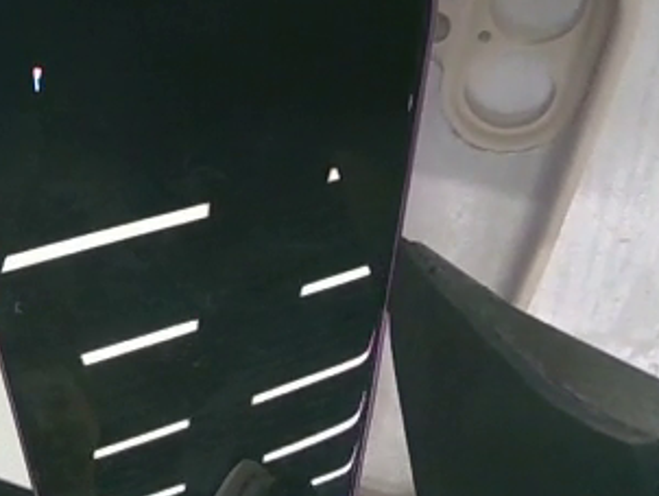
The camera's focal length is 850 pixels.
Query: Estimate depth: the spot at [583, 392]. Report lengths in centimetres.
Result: I'd estimate 8.9 centimetres.
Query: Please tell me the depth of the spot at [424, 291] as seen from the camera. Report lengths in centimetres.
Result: Approximately 13.0 centimetres.
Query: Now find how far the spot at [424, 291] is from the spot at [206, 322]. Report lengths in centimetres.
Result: About 4.2 centimetres.
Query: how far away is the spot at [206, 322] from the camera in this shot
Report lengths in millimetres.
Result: It's roughly 151 millimetres from the lens.
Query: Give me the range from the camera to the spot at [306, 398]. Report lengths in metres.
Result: That's 0.168 metres.
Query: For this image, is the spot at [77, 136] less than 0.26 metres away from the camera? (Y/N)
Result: Y
